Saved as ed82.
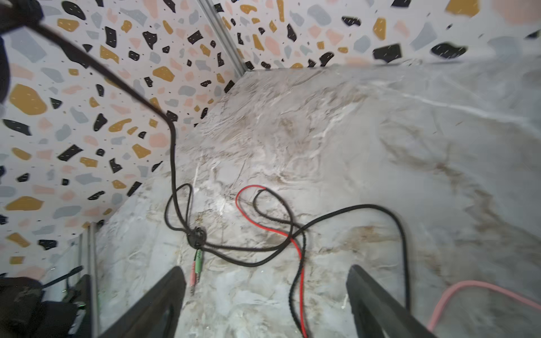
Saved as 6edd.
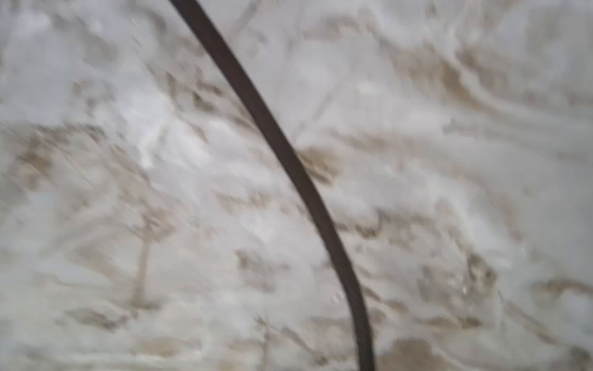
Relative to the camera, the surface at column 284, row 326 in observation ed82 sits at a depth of 220 mm.
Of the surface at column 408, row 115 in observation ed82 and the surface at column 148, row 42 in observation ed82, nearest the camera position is the surface at column 408, row 115 in observation ed82.
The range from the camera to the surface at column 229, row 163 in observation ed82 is 450 mm.
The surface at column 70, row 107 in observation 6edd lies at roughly 195 mm from the camera.
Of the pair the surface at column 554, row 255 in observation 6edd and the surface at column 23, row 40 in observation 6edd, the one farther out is the surface at column 23, row 40 in observation 6edd.
